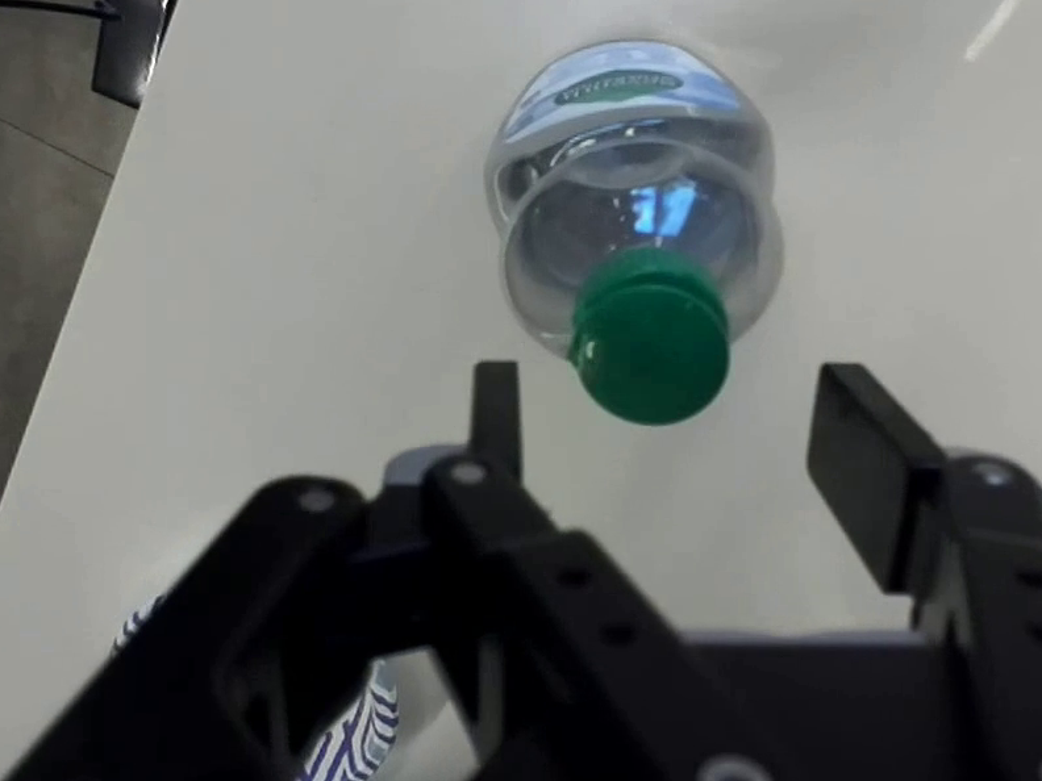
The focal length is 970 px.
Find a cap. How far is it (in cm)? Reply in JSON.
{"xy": [653, 351], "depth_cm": 17.7}
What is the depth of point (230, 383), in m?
0.46
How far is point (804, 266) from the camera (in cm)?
41.6
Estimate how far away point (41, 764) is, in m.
0.08
